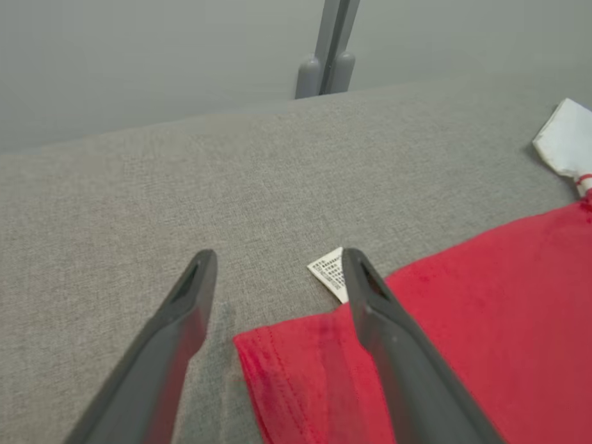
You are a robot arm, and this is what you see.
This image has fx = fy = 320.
Distance of the small white label located at (329, 272) relative to the garment located at (517, 324)? A rough figure will do. 4 inches
Distance of the surface at (89, 101) relative to the surface at (226, 406)? A rough figure will do. 18 inches
Distance of the surface at (178, 312) relative to the surface at (79, 18)? A rough figure will do. 17 inches
Distance of the surface at (496, 301) relative to the surface at (583, 200)? A rough figure will do. 5 inches
